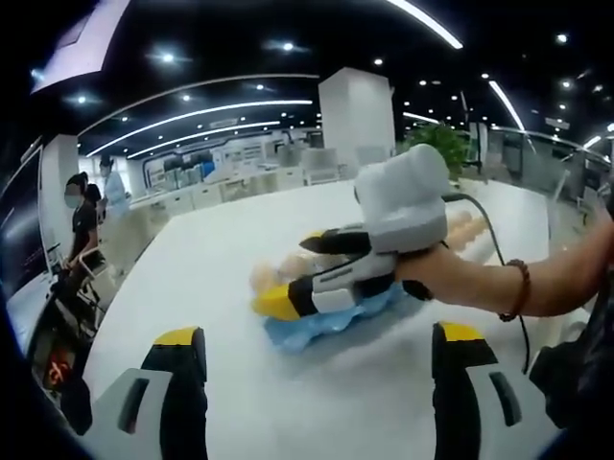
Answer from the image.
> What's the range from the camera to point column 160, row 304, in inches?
10.6
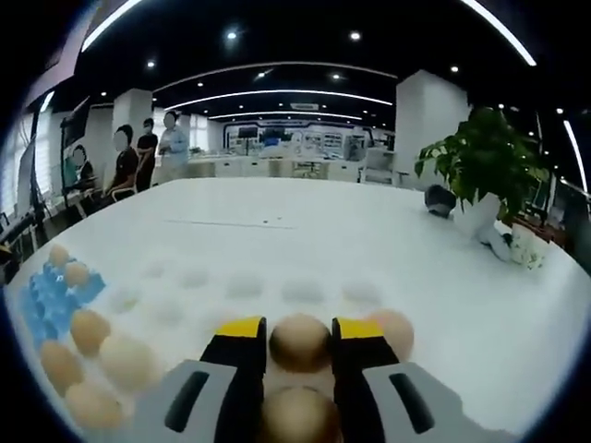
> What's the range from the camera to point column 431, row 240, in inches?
13.2
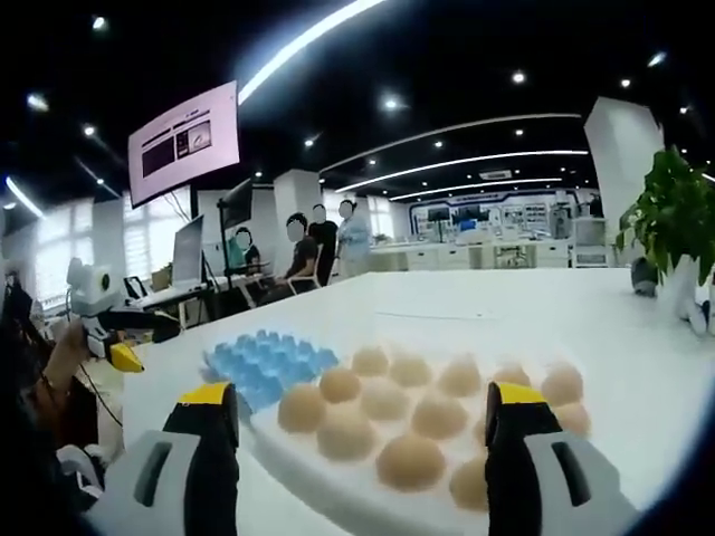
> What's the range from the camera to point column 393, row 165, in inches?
198.4
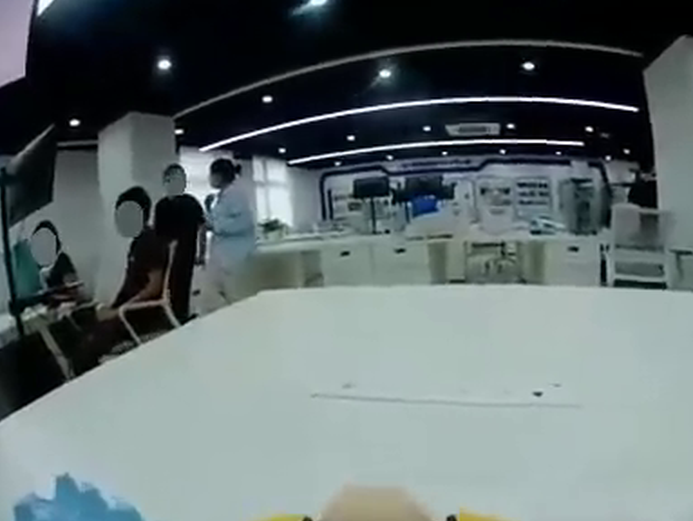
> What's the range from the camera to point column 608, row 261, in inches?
85.5
